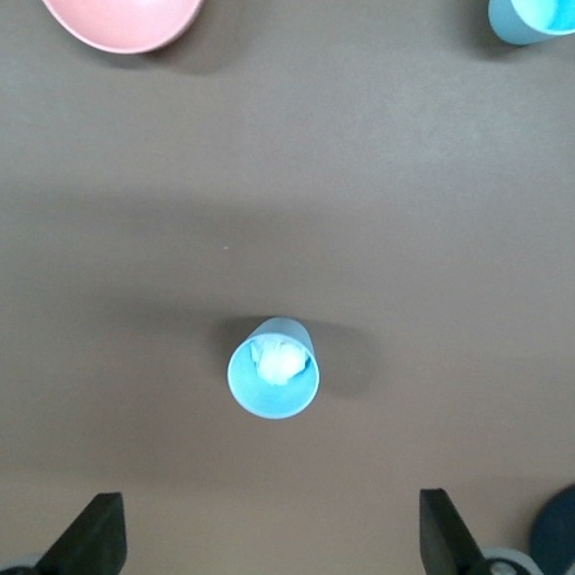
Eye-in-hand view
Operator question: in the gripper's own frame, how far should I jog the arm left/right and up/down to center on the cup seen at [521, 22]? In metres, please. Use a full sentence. The sideways and vertical offset from the gripper's axis to the cup seen at [521, 22] is 0.16 m to the right and 0.24 m up.
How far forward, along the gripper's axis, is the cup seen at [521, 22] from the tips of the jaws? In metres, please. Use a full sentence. For the fingertips to be even with the cup seen at [521, 22], the arm must advance 0.22 m.
